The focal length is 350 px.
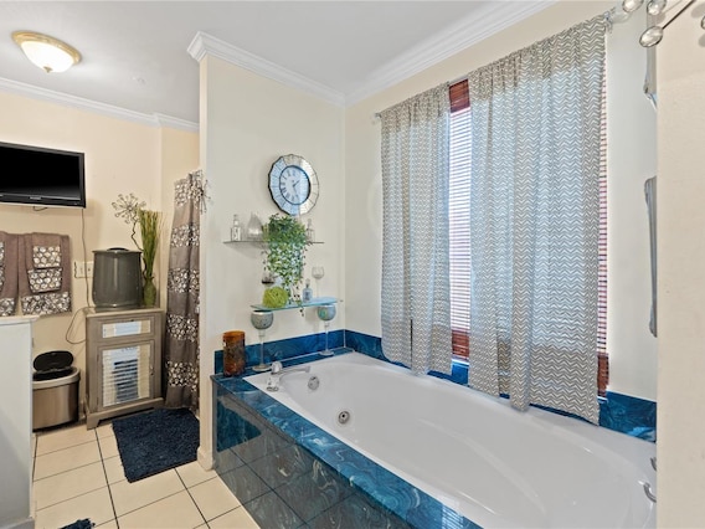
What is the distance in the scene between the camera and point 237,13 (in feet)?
6.16

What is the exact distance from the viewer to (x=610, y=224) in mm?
1534

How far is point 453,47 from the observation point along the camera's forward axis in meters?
2.08

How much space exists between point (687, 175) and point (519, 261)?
4.41ft

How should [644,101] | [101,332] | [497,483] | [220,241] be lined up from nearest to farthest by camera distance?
[644,101] → [497,483] → [220,241] → [101,332]

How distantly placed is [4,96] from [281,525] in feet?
11.4

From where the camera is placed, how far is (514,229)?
1719 mm

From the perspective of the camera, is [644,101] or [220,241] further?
[220,241]

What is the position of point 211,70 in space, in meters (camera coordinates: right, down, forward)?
(-0.86, -1.19, 2.17)

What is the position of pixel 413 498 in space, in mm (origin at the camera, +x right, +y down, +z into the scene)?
(191, 726, 1093)

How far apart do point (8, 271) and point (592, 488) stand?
12.3ft

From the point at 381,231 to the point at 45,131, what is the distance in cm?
276

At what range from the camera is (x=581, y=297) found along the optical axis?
1533 millimetres

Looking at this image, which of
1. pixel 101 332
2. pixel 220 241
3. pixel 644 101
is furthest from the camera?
pixel 101 332

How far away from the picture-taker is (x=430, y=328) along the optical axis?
214 centimetres

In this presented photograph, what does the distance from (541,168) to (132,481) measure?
279 cm

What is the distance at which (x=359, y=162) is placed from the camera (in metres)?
2.70

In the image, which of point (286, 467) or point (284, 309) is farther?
point (284, 309)

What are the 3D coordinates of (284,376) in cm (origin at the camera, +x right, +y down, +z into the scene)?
(-43, 71, 223)

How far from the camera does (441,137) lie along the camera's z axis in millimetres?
2078

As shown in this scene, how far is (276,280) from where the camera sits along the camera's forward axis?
8.04 feet

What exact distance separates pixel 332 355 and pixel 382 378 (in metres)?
0.45
